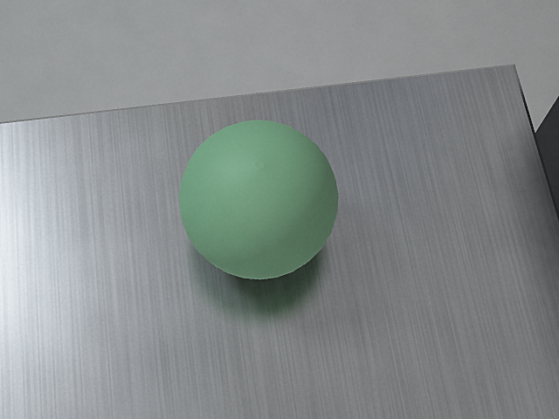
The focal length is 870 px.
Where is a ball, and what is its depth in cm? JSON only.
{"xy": [258, 199], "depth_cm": 28.1}
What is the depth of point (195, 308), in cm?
32.2
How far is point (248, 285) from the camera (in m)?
0.327
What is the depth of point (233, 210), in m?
0.283
